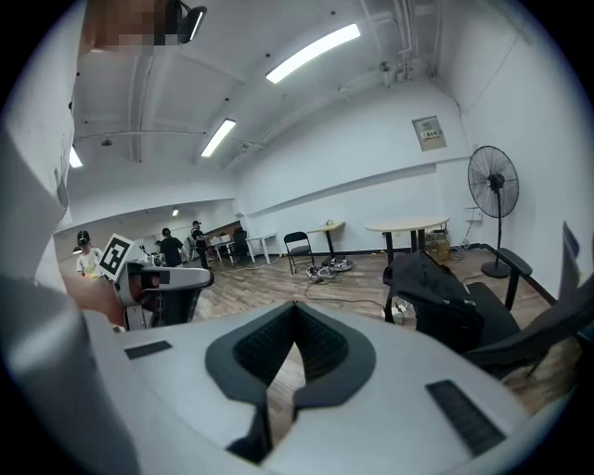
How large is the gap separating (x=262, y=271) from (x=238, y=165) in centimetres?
343.1

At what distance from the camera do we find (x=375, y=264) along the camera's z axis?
209.5cm

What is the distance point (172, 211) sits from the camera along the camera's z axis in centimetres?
491.9

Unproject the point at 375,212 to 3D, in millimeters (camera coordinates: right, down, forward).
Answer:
(1453, -389, 2370)

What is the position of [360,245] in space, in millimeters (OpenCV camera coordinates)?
(1286, 226, 2664)

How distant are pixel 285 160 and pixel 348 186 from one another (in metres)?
1.618

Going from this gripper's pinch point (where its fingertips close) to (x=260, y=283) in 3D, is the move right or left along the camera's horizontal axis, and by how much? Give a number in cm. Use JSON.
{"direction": "left", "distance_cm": 66.0}

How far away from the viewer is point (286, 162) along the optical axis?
311.4 cm

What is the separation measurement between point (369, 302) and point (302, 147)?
3.084m

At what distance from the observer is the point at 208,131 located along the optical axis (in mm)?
2391

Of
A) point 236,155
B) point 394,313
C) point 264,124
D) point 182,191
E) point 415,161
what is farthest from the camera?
point 236,155

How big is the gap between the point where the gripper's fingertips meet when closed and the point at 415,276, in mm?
541

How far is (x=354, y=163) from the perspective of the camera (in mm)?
2306

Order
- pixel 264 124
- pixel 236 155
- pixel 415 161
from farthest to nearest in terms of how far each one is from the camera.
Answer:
pixel 236 155 → pixel 264 124 → pixel 415 161

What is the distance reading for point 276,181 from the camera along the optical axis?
3424 mm

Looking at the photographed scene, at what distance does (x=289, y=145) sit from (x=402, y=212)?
2.773 meters

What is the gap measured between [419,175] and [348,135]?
1437mm

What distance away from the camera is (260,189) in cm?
380.6

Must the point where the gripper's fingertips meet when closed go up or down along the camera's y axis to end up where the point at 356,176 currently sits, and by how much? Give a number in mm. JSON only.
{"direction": "up", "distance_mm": 1100}

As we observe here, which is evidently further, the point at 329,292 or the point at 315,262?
the point at 315,262

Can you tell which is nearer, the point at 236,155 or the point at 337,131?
the point at 337,131

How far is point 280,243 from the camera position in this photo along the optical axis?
3896mm

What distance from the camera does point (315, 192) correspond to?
2.920m

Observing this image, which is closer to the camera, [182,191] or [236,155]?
[182,191]

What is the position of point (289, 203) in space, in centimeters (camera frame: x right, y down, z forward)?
(-17.7, -75.5, 342.8)

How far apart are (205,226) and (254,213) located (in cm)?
392.9

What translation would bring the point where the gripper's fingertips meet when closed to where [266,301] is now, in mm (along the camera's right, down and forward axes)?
(-410, 912, 1755)
